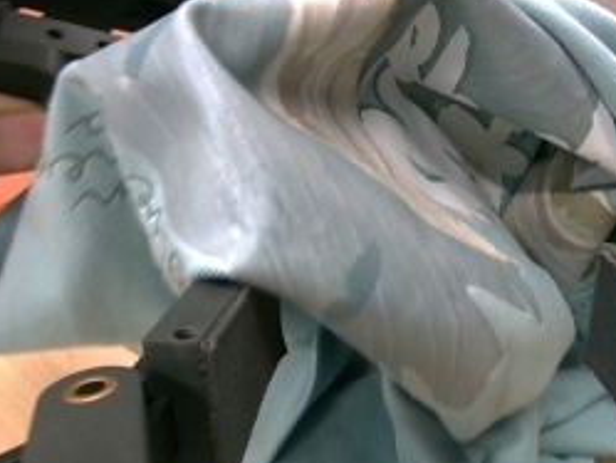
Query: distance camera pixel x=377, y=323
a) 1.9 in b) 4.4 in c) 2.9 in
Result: b)
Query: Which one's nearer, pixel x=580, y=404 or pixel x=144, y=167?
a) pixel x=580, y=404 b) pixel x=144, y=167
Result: b)
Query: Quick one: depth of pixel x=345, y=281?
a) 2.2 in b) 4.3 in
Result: b)
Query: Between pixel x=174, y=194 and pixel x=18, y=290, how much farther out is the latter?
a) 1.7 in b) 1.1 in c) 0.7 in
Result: b)
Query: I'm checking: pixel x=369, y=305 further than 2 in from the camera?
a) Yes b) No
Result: a)
